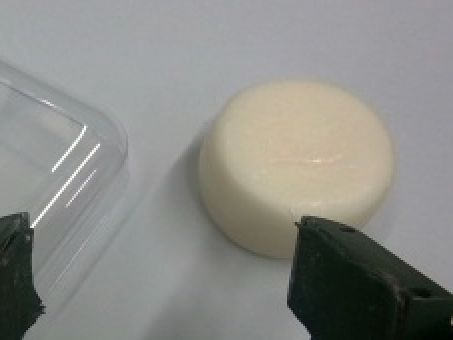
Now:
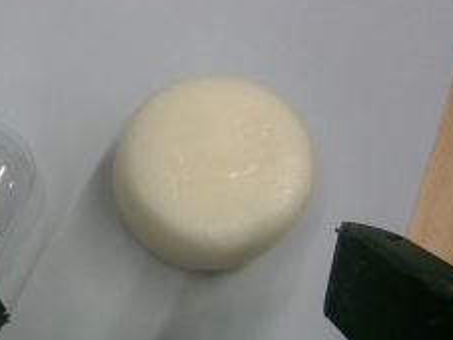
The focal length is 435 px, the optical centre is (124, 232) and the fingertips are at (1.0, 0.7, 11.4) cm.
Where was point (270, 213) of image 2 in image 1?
[351, 197]
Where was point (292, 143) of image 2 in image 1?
[375, 140]
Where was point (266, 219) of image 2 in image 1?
[347, 202]
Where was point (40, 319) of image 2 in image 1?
[111, 290]
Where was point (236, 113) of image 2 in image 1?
[323, 109]
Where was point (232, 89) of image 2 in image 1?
[321, 89]
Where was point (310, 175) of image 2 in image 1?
[390, 169]
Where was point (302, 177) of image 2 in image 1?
[383, 169]
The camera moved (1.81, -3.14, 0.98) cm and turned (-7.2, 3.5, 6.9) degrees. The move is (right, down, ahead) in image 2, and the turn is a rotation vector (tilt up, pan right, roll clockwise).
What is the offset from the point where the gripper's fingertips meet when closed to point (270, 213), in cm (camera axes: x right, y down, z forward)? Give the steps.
Same point in image 1: (351, 197)
Lens distortion: small
Without the rotation = (351, 197) rotated by (7.2, -3.5, -6.9) degrees = (314, 118)
Parallax in y = 118 - 213 = -95 px
Pixels from centre = 118 - 232 = -114 px
Depth = (focal length · move down - pixels from centre · move ahead) / parallax = (435 · (-3.14) - (-114) · 0.98) / (-95) = (-1365.9 - (-111.72)) / (-95) = -1254.18 / (-95) = 13.2 cm
Right of the camera = (x - centre x) · depth / focal length = (270 - 124) · 13.2 / 435 = 4.4 cm
Down from the camera = (y - centre y) · depth / focal length = (213 - 232) · 13.2 / 435 = -0.6 cm
Offset = (right, down, depth) - fingertips = (4.4, -0.6, 13.2) - (1.0, 0.7, 11.4) = (3.4, -1.3, 1.8) cm
Would the fingertips close on that exact spot? no
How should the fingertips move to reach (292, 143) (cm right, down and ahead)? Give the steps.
Same point in image 1: (375, 140)
Lens distortion: small
Without the rotation = (375, 140) rotated by (7.2, -3.5, -6.9) degrees = (334, 57)
Parallax in y = 57 - 143 = -86 px
Pixels from centre = 57 - 232 = -175 px
Depth = (focal length · move down - pixels from centre · move ahead) / parallax = (435 · (-3.14) - (-175) · 0.98) / (-86) = (-1365.9 - (-171.5)) / (-86) = -1194.4 / (-86) = 13.9 cm
Right of the camera = (x - centre x) · depth / focal length = (292 - 124) · 13.9 / 435 = 5.4 cm
Down from the camera = (y - centre y) · depth / focal length = (143 - 232) · 13.9 / 435 = -2.8 cm
Offset = (right, down, depth) - fingertips = (5.4, -2.8, 13.9) - (1.0, 0.7, 11.4) = (4.4, -3.5, 2.5) cm
Would the fingertips close on that exact spot? no
